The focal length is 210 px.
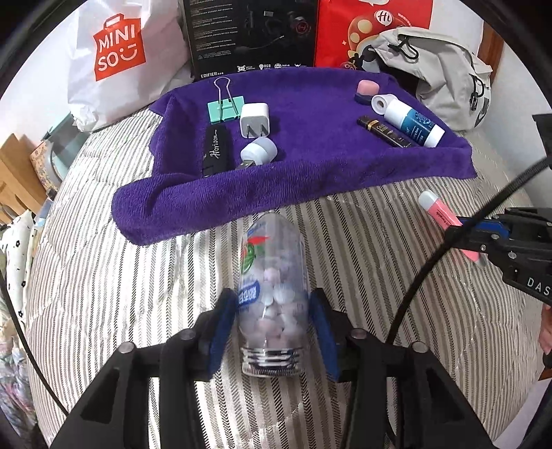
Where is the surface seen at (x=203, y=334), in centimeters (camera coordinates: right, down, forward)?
(-2.8, 3.9, 7.7)

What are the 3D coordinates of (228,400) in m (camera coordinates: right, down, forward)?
(-0.026, 0.094, 0.096)

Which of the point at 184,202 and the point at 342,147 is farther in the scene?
the point at 342,147

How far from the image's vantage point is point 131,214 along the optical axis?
11.1cm

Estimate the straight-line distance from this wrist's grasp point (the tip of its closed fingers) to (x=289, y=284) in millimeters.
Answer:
37

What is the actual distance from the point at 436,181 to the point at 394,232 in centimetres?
10.4

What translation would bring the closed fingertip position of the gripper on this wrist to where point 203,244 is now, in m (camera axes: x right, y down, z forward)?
(-0.048, -0.031, 0.013)

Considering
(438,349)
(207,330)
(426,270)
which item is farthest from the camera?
(426,270)

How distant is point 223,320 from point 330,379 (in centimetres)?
7.2

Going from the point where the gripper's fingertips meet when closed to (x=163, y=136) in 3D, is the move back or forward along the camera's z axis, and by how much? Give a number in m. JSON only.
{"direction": "forward", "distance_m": 0.021}

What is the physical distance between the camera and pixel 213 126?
0.189 meters

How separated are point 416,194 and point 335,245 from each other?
4.10 inches

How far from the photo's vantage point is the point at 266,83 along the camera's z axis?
23.1 cm

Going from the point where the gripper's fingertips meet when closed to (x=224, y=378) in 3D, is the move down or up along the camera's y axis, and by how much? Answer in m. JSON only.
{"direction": "down", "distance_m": 0.046}

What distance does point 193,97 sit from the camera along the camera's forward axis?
21.2 centimetres

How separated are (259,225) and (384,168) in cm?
11.4

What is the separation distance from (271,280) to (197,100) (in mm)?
250

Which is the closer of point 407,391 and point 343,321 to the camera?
point 407,391

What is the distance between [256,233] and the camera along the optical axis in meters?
0.108

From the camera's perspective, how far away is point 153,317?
0.391 feet

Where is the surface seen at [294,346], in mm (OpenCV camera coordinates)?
(10, 49, 88)

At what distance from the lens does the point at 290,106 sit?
0.730 feet

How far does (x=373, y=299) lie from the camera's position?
0.402 ft

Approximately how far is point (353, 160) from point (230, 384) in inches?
6.52

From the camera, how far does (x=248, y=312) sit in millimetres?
93

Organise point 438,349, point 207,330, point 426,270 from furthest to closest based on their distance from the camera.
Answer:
point 426,270 → point 438,349 → point 207,330

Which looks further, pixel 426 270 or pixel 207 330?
pixel 426 270
